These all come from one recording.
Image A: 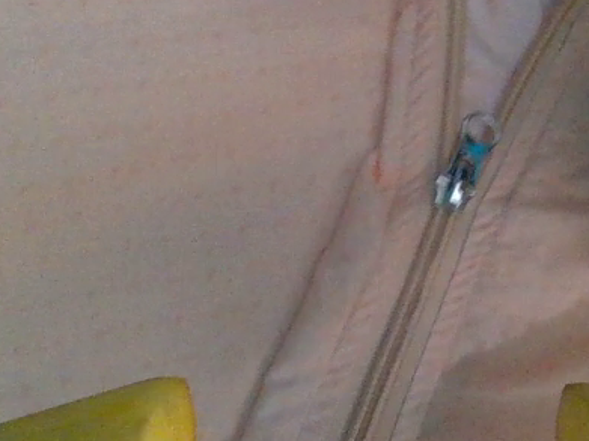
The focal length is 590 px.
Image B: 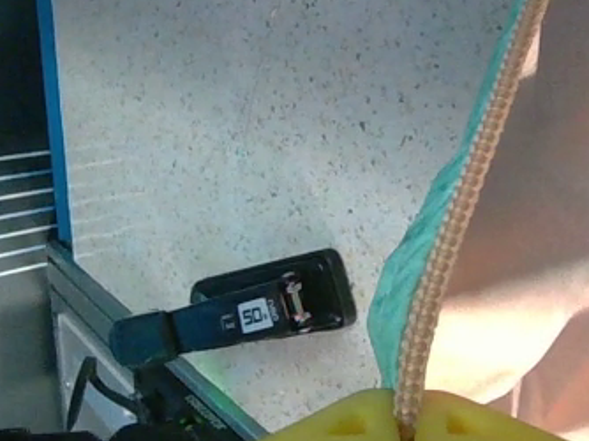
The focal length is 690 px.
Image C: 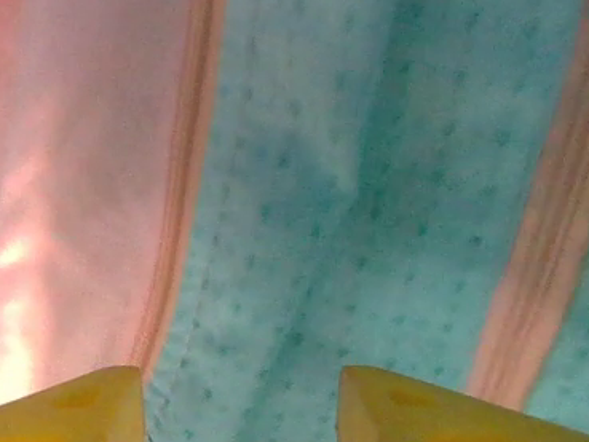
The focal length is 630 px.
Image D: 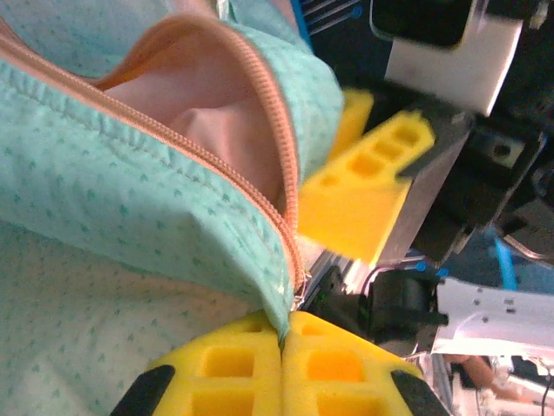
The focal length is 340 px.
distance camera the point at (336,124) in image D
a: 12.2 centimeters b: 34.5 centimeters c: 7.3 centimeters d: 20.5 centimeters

a

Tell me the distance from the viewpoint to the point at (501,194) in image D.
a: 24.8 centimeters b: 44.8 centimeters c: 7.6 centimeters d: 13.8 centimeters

d

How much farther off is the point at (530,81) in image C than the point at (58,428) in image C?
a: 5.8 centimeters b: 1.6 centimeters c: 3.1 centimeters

c

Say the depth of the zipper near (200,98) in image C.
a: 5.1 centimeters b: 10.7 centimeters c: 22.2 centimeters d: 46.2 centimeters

b

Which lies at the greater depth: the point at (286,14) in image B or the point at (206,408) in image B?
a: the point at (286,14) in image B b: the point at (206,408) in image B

b

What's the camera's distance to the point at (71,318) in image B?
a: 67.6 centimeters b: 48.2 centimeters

a

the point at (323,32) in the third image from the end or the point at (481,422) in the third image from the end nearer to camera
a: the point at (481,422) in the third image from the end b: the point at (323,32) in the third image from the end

a

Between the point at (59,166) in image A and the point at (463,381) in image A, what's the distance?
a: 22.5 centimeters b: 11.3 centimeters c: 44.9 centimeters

b

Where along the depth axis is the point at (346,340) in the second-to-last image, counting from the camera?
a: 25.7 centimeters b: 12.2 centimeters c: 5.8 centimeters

b

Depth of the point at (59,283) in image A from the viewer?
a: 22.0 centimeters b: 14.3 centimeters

b

